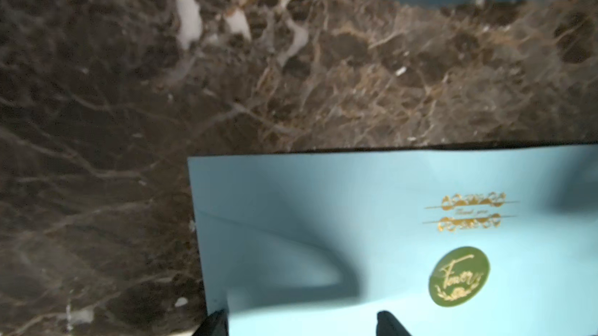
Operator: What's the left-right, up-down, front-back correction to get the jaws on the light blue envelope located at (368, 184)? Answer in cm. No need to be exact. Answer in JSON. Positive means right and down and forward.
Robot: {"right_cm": 3, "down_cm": -5, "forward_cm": 2}
